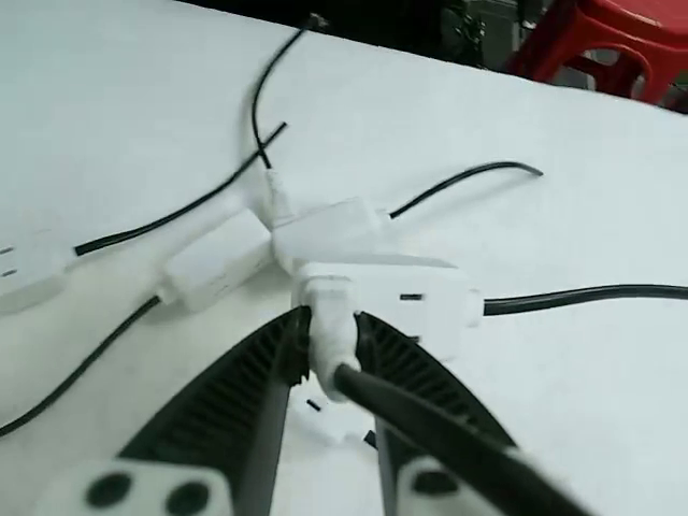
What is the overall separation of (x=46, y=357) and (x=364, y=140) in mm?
202

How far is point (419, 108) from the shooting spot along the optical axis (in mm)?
315

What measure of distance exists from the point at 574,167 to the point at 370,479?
0.226m

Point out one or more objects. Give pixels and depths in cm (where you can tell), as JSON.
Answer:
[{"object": "white plug", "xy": [330, 342], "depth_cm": 11.6}, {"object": "white outlet block", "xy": [414, 289]}]

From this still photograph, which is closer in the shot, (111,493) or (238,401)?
(111,493)

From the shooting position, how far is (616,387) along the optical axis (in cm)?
24.7

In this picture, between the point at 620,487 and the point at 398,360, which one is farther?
the point at 620,487

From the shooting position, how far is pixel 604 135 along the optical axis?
32.6 centimetres

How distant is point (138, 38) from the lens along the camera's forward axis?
0.312 meters

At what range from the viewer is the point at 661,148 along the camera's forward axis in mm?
328

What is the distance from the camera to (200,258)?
0.235 metres

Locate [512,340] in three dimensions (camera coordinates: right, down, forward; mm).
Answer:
(81, 42, 251)

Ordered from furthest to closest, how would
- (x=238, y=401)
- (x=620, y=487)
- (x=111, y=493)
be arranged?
(x=620, y=487) → (x=238, y=401) → (x=111, y=493)

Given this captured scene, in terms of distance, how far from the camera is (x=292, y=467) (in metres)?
0.210

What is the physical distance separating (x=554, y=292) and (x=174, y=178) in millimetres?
208

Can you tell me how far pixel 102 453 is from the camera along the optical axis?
20.2 cm

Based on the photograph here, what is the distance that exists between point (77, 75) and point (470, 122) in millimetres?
243

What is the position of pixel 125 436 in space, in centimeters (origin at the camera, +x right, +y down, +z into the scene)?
(-9.8, 7.6, 20.7)
